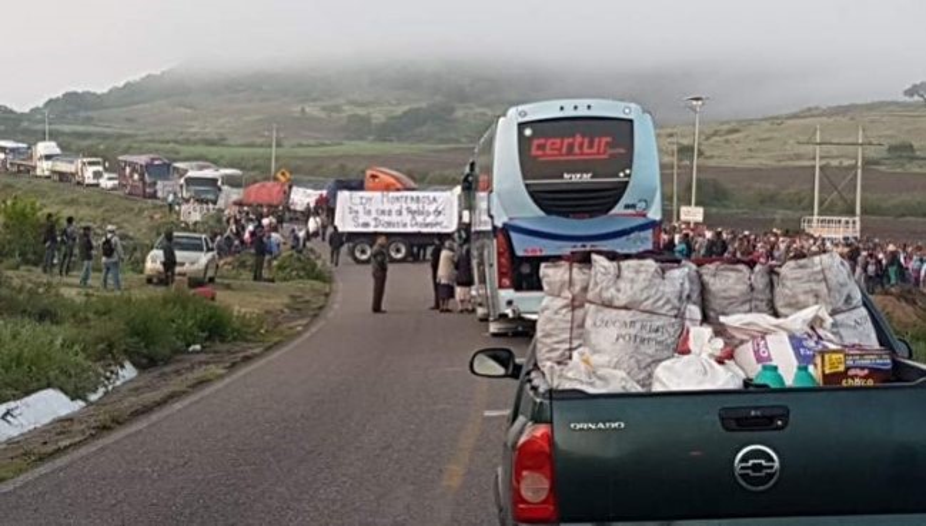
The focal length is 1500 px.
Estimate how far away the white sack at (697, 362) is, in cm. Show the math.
Opposite edges: (651, 376), (745, 376)
Real size ≈ 38.0 cm
Size in the image = 745 - 651 = 94 px
Distance from the camera = focal length · real size / size in the image = 1500 · 38.0 / 94 = 606.4 cm
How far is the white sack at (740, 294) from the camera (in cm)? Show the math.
Opposite edges: (701, 291), (771, 291)
Real size ≈ 34.0 cm
Size in the image = 771 - 701 = 70 px
Distance from the camera = focal length · real size / size in the image = 1500 · 34.0 / 70 = 728.6 cm
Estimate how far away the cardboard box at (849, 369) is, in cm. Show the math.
Opposite edges: (814, 366), (893, 366)
Real size ≈ 32.5 cm
Size in the image = 893 - 814 = 79 px
Distance from the camera = focal length · real size / size in the image = 1500 · 32.5 / 79 = 617.1 cm
